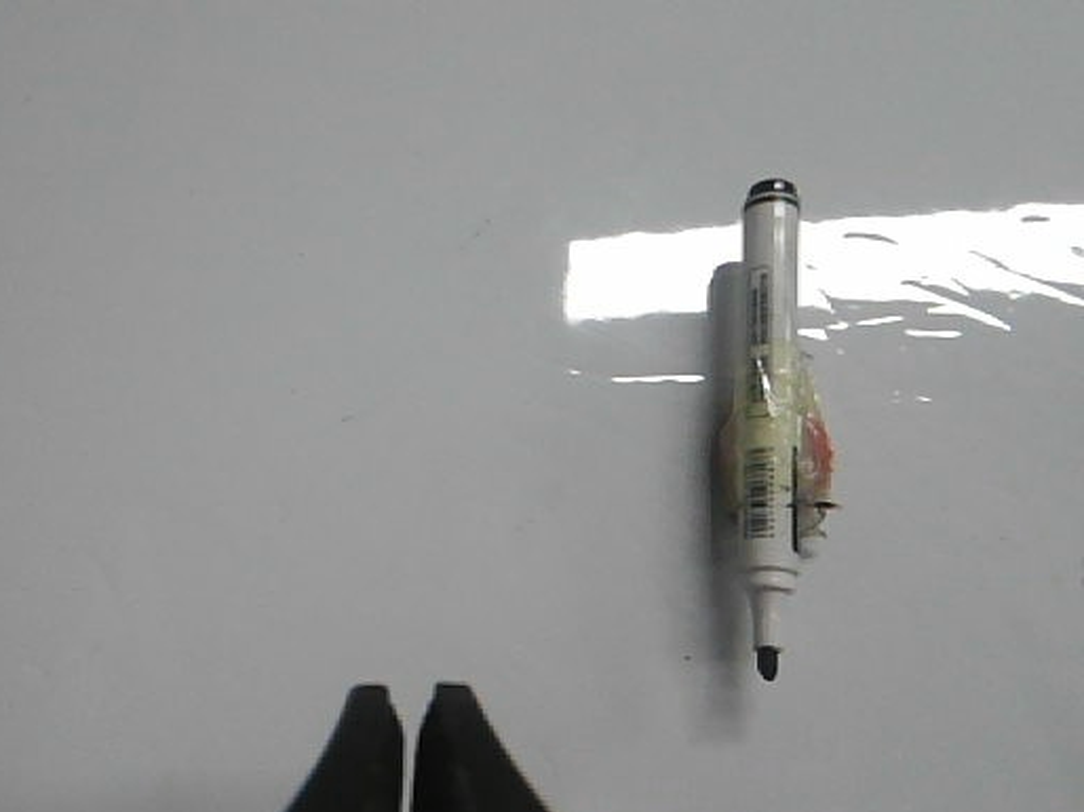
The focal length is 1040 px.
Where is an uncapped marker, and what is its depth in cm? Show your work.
Location: (764, 454)
Opposite edges: (770, 180), (770, 678)
Size in pixels = 678 − 180 = 498 px
Actual size ≈ 13.1 cm
Distance from the camera = focal length × actual size ÷ size in pixels = 1040 × 13.1 ÷ 498 = 27.4 cm
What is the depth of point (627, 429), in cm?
29.0
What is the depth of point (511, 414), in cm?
29.2
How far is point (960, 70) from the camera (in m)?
0.32
